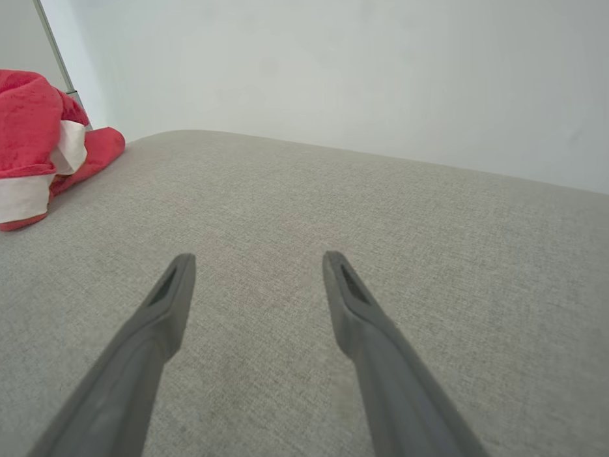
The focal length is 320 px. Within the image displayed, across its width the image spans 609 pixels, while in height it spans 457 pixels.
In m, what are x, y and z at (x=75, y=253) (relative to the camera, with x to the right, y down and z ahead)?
(-0.155, 0.016, 0.201)

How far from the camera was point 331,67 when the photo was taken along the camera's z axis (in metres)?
0.544

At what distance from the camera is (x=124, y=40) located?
31.29 inches

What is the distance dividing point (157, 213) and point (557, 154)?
1.564ft

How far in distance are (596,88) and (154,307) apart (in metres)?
0.509

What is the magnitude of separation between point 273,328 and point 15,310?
15.5cm

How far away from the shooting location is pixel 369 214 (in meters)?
0.227

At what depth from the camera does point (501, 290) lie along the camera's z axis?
0.165 metres

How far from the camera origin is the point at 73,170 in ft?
1.033

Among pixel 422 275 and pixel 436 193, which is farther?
pixel 436 193

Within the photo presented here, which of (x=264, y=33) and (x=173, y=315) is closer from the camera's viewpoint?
(x=173, y=315)

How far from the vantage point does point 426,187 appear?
10.58 inches

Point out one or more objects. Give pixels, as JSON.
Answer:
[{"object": "garment", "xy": [6, 147]}]

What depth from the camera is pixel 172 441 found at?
0.109 metres

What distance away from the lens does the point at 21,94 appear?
0.291 metres

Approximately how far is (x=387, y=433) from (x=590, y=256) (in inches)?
7.52

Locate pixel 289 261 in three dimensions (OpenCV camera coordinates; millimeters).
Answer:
(-8, 19, 185)

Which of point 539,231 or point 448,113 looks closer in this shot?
point 539,231
